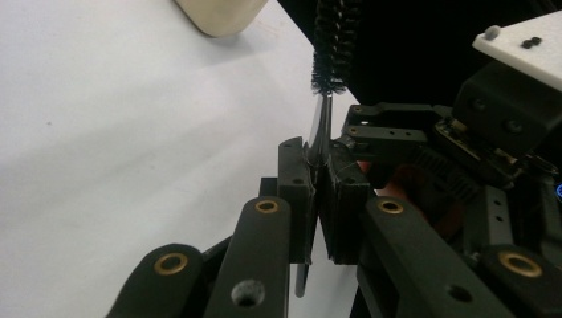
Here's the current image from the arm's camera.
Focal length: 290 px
camera-to-spot at pixel column 378, row 114 distance (millimetres): 189
the spot at pixel column 394, row 228 distance to camera (millimetres): 65
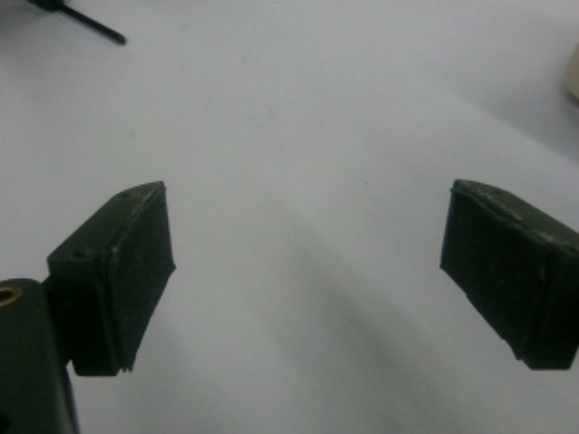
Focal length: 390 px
camera-to-spot at pixel column 359, row 293 distance (millimetres): 153
the spot at pixel column 11, row 234 distance to camera (millimetres): 186
